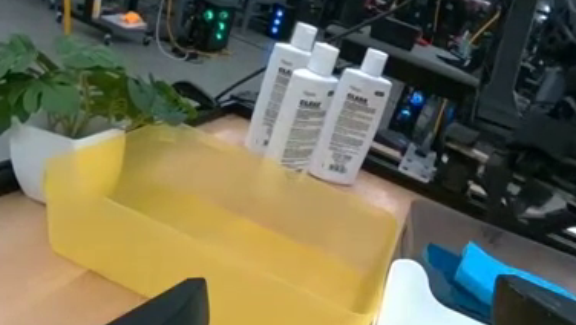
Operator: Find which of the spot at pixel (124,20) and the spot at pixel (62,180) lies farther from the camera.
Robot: spot at pixel (124,20)
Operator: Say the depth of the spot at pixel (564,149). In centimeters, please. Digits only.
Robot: 47.2
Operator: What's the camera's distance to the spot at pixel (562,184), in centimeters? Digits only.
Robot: 49.6
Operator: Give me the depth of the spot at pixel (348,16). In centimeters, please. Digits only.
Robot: 120.7
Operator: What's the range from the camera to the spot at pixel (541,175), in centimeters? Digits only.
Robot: 50.2
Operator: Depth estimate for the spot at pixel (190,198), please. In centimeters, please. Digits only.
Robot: 49.0
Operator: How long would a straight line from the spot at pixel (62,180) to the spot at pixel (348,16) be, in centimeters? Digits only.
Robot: 97.6
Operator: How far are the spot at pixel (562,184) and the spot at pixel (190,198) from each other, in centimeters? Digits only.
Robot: 37.6
